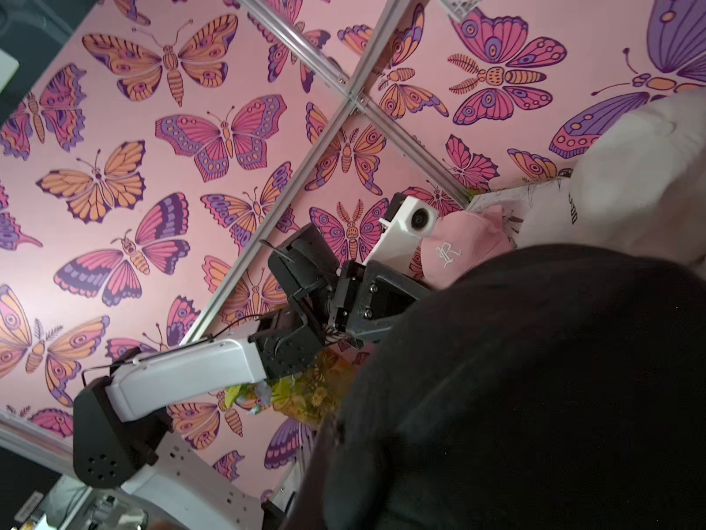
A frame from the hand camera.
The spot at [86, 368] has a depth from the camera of 66.7 centimetres.
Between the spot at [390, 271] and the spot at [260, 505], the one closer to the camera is the spot at [390, 271].
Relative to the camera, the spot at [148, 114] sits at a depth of 65.5 centimetres.
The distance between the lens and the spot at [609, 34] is 35.5 centimetres.
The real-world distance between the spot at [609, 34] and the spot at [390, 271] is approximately 38.5 centimetres.
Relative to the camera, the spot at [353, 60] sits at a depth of 66.4 centimetres.
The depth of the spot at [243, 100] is 69.8 centimetres.
